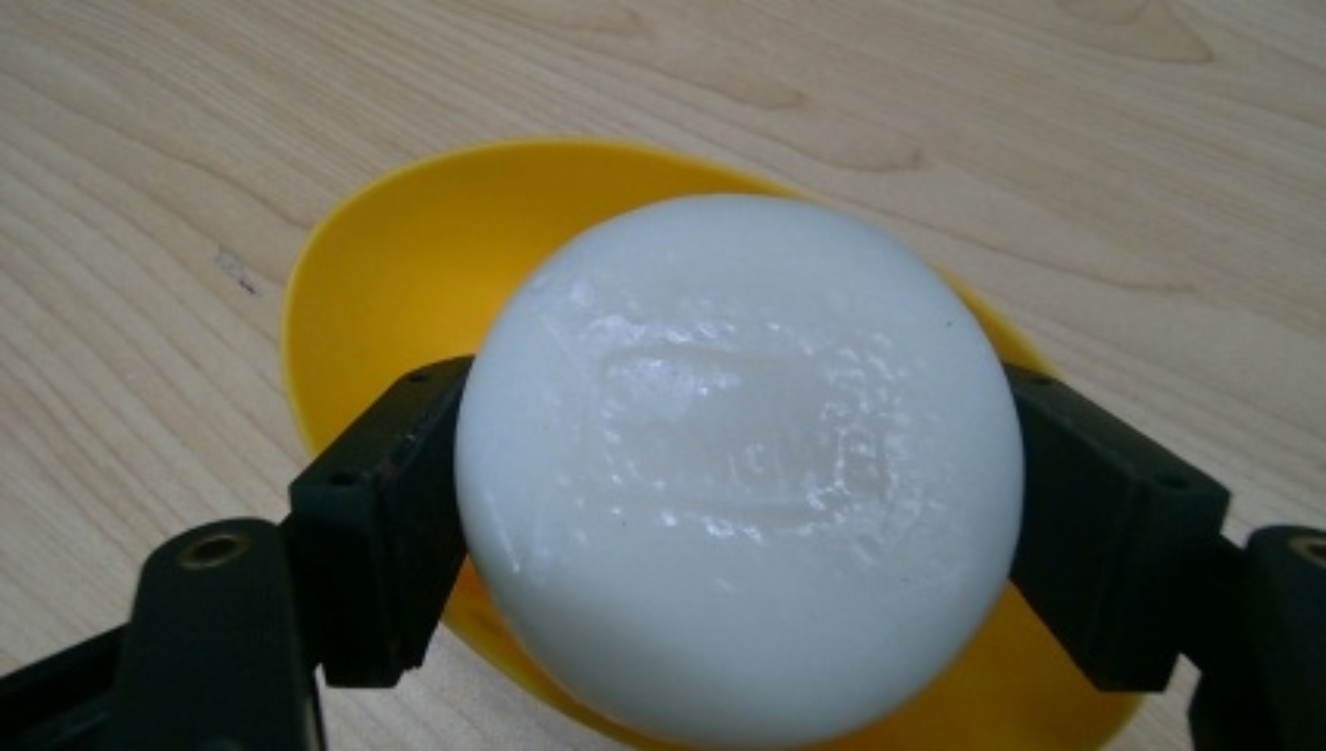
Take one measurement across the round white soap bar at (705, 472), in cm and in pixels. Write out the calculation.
Actual size ~ 6.0 cm
Opposite edges: (458, 472), (1021, 472)
Size in pixels = 1021 - 458 = 563 px
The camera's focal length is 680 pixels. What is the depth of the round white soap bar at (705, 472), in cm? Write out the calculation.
Depth = focal length * actual size / size in pixels = 680 * 6.0 / 563 = 7.2 cm
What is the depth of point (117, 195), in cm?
18.0
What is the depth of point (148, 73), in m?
0.192
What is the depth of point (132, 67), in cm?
19.3
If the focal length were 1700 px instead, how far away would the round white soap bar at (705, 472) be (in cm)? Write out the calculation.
Depth = focal length * actual size / size in pixels = 1700 * 6.0 / 563 = 18.1 cm
